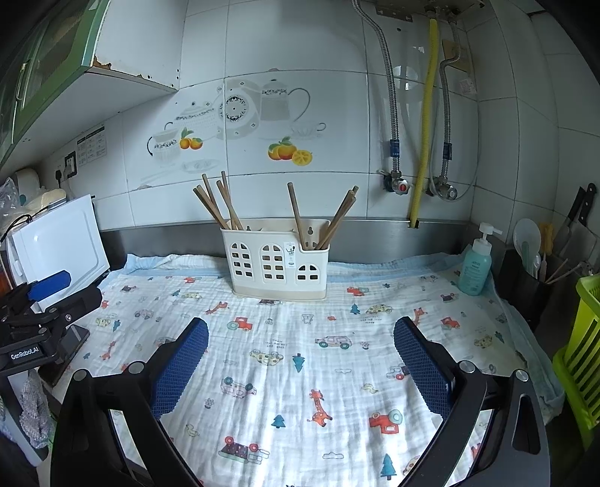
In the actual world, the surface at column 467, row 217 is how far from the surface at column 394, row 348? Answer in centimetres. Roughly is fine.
about 47 centimetres
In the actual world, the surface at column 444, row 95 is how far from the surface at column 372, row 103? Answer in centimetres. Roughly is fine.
about 19 centimetres
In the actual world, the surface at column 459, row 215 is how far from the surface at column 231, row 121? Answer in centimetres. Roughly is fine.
about 64 centimetres
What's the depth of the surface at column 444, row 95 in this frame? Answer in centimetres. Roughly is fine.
about 36 centimetres
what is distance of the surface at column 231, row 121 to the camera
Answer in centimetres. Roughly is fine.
about 45 centimetres
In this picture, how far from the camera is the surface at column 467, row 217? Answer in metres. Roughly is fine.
about 0.53 metres
